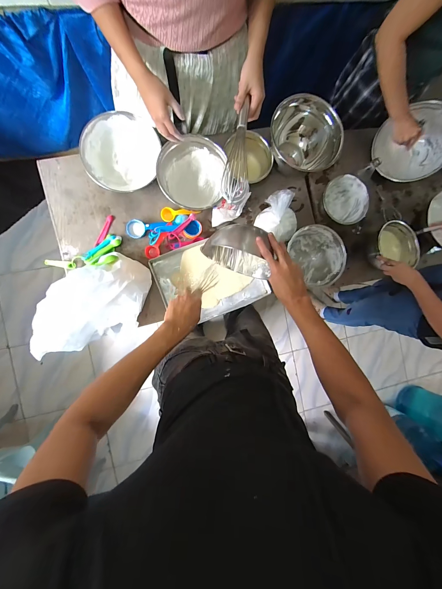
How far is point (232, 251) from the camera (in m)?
0.647
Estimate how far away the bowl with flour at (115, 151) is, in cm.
78.5
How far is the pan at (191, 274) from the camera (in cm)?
88.8
